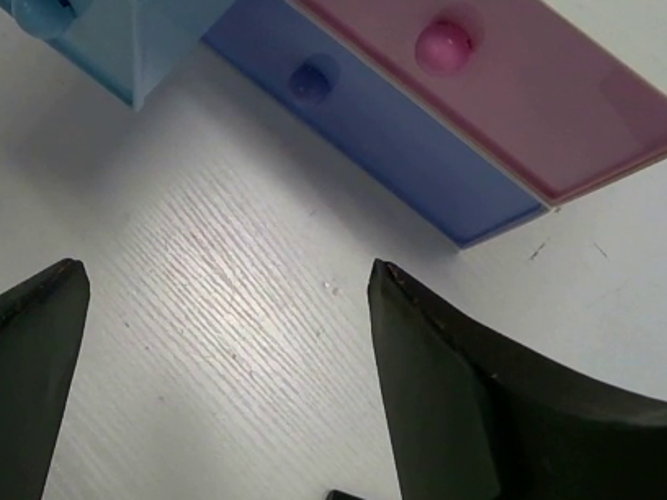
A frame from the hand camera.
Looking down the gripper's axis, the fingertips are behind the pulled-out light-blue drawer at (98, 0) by 3.2 in.
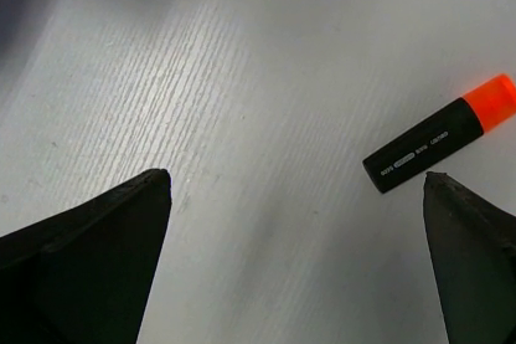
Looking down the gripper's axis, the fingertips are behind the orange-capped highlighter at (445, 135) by 4.0 in.
